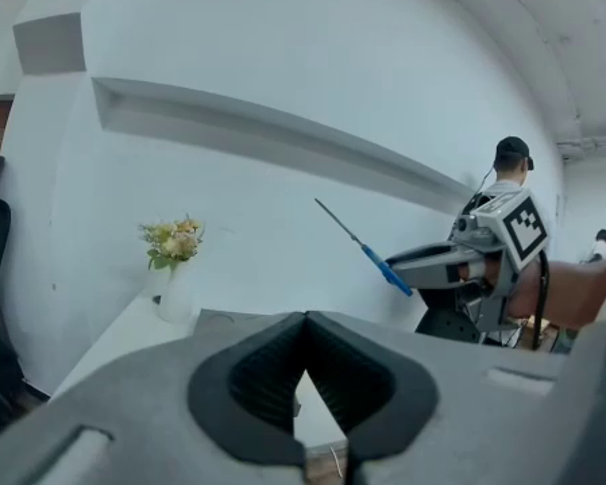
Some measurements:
point (381, 185)/point (201, 212) closer to camera	Point (201, 212).
point (292, 134) vs point (362, 253) farther	Point (362, 253).
depth of point (332, 196)	897 millimetres.
Euclidean point (362, 253)–point (292, 134)	657 millimetres.
depth to point (261, 312)	906 millimetres.
estimated depth of point (388, 297)	1131 millimetres.
